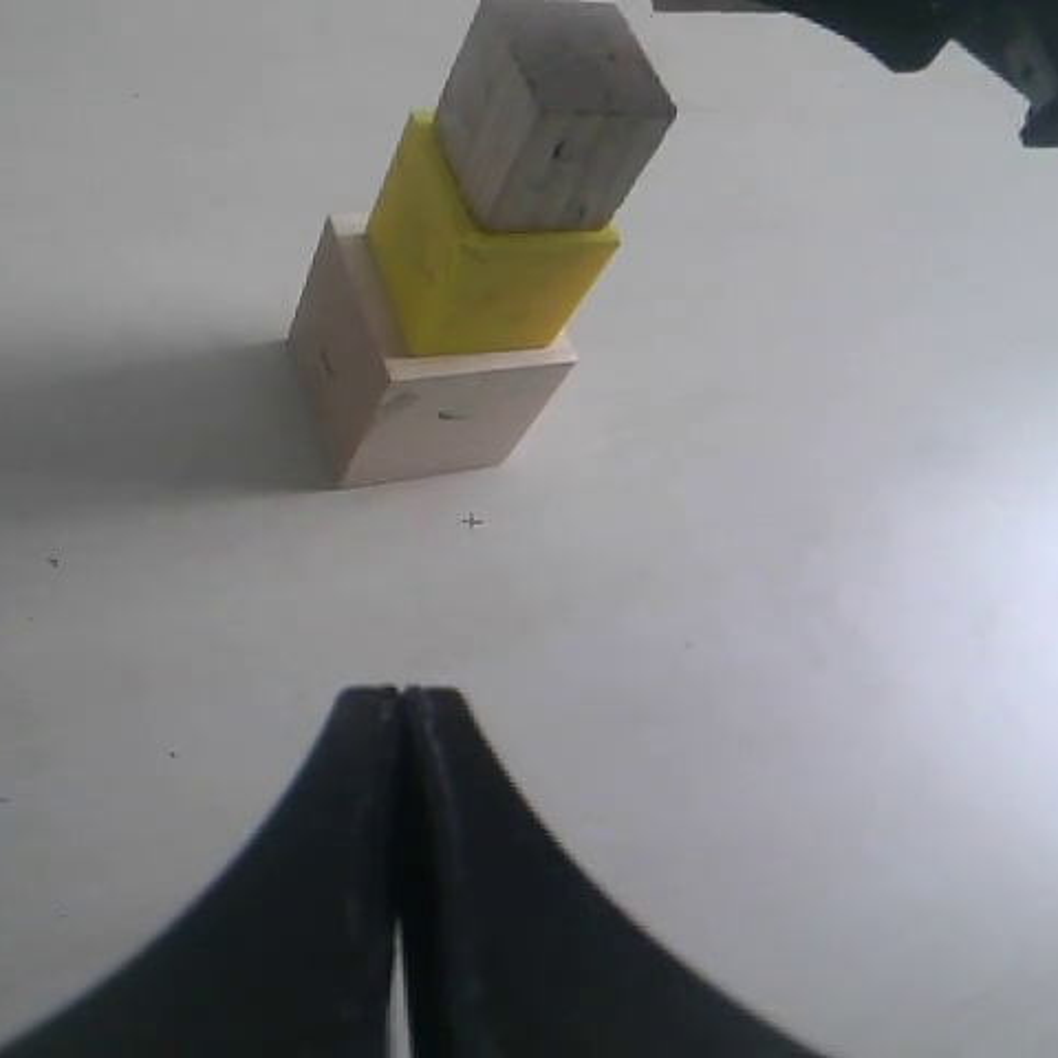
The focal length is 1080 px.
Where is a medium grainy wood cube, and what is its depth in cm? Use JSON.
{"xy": [558, 109], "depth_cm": 31.1}
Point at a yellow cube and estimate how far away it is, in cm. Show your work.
Pixel: (470, 287)
Edges: (376, 205), (565, 322)
Span in pixels = √((565 - 376)² + (322 - 205)²) = 222 px
Real span ≈ 8.1 cm
Distance = focal length · real span / span in pixels = 1080 · 8.1 / 222 = 39.4 cm
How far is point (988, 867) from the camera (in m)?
0.440
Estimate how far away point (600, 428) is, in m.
0.504
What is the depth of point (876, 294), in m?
0.612
